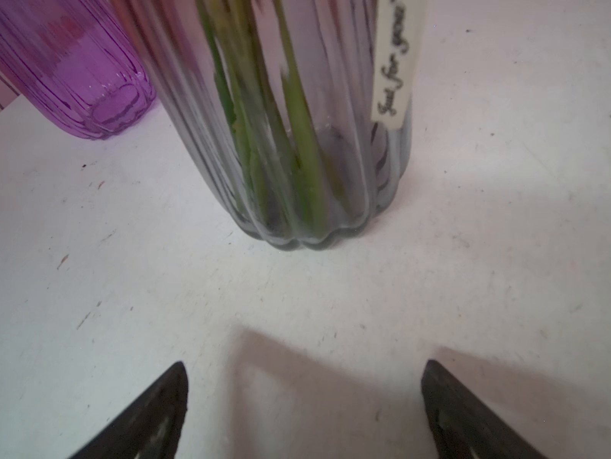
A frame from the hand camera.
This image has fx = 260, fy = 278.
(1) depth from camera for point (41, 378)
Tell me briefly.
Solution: The depth is 13.7 centimeters.
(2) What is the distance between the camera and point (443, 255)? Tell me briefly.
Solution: 11.9 centimeters, roughly.
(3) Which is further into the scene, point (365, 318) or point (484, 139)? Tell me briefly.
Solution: Looks like point (484, 139).
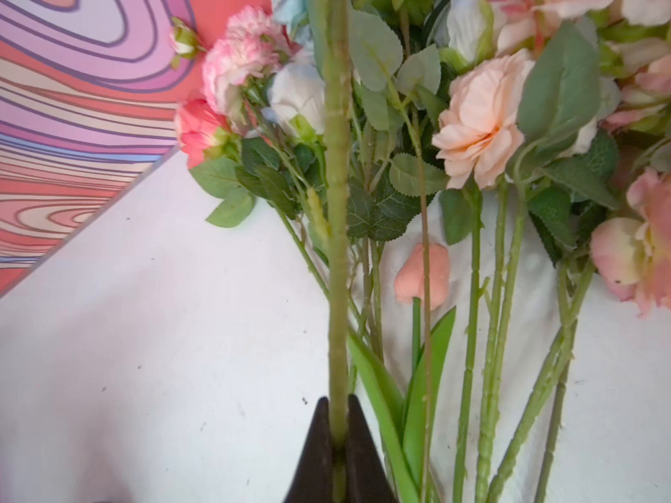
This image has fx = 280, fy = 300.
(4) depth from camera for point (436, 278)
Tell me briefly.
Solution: The depth is 18.7 centimeters.
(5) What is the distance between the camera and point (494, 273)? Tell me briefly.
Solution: 18.8 centimeters, roughly.
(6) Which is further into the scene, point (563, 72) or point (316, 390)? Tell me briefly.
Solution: Looks like point (316, 390).
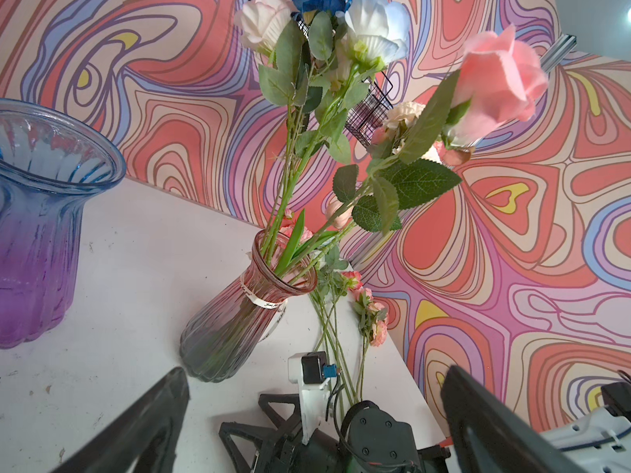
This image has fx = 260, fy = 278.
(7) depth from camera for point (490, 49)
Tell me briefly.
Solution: The depth is 14.4 centimeters.
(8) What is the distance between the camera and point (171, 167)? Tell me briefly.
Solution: 62.8 centimeters, roughly.
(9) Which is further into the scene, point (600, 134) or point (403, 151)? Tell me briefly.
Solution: Looks like point (600, 134).
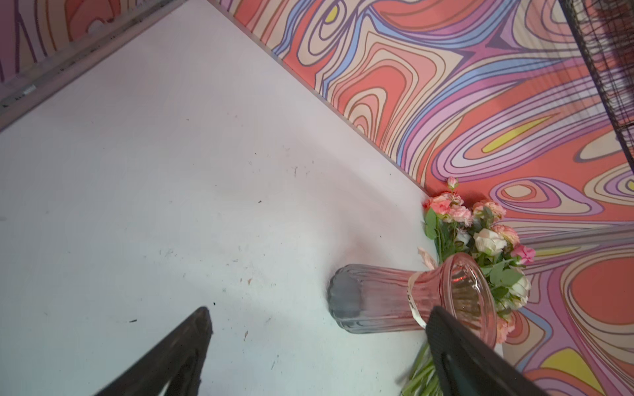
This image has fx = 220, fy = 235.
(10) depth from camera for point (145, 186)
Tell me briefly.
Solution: The depth is 28.5 centimeters.
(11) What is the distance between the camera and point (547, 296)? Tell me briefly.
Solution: 69.2 centimeters, roughly.
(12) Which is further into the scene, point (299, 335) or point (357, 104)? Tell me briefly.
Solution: Looks like point (357, 104).
